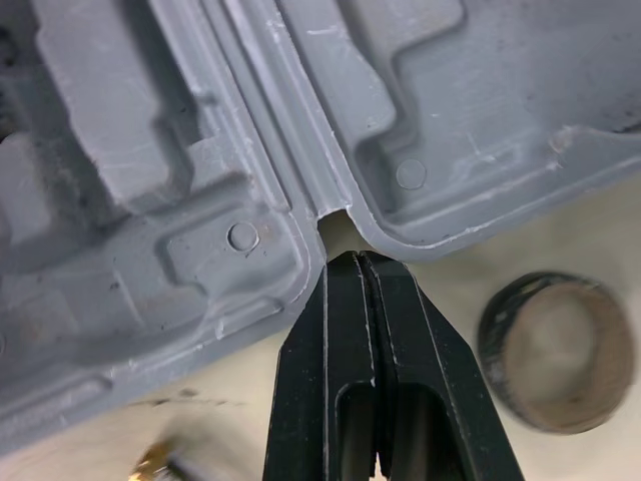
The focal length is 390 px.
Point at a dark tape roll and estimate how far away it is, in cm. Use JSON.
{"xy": [591, 403], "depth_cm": 10.8}
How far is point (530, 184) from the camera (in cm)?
9.5
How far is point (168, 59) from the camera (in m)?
0.094
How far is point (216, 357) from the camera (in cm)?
9.3
